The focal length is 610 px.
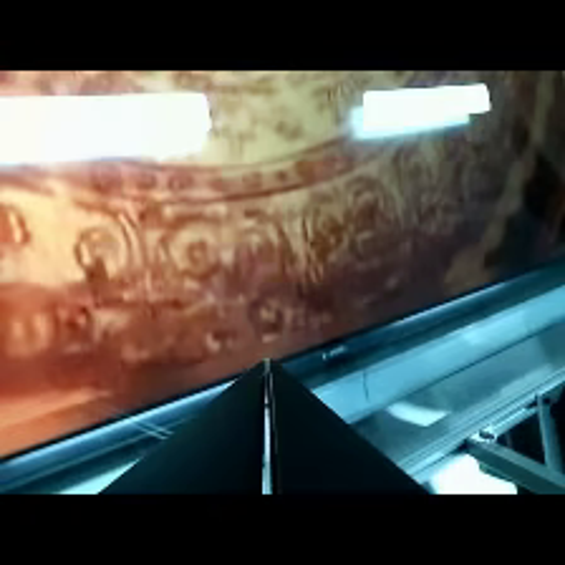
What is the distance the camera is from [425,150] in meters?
0.534

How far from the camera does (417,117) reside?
52.9cm

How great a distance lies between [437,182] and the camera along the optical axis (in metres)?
0.544

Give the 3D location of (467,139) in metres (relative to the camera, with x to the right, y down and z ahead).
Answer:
(0.192, -0.143, 0.568)

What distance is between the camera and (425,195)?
1.754ft

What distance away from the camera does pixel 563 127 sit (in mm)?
659

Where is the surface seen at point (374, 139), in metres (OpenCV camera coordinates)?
(0.092, -0.126, 0.499)

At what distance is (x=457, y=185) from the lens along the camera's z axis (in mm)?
560

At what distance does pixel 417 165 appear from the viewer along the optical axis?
0.529 metres

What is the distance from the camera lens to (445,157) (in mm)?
550

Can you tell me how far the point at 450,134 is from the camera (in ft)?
1.818
